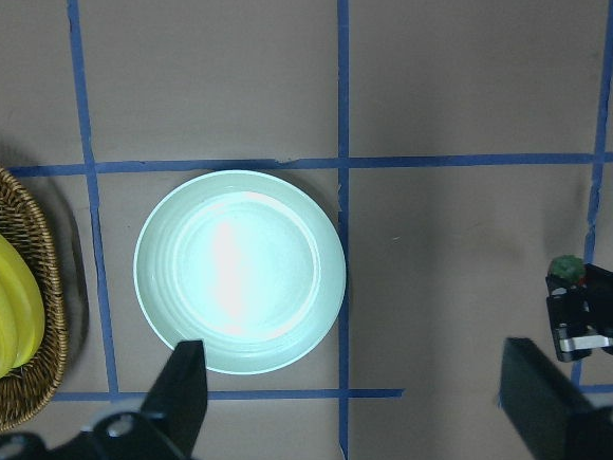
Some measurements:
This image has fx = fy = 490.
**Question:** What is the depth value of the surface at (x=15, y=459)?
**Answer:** ~9.1 centimeters.

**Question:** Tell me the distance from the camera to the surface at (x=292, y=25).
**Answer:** ~44.1 centimeters.

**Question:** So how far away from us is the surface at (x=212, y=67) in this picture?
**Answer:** ~45.0 centimeters.

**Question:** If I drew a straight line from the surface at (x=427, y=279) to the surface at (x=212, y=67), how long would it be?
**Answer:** ~28.5 centimeters.

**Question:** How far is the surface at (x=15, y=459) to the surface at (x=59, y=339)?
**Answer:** ~42.4 centimeters.

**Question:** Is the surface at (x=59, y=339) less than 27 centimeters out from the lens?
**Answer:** No.

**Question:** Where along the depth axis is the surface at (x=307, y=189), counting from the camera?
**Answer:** ~47.1 centimeters.

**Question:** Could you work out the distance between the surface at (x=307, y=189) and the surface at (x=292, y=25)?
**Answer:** ~14.7 centimeters.

